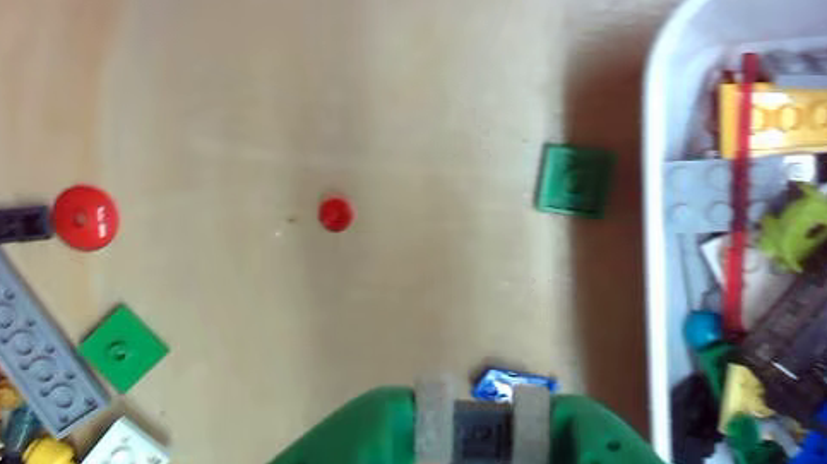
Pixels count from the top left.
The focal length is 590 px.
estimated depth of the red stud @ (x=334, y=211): 16.0 centimetres
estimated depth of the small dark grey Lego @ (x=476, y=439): 10.7 centimetres
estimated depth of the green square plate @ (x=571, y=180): 15.2 centimetres
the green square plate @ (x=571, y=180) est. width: 1.8 centimetres
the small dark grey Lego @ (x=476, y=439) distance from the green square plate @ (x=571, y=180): 7.5 centimetres
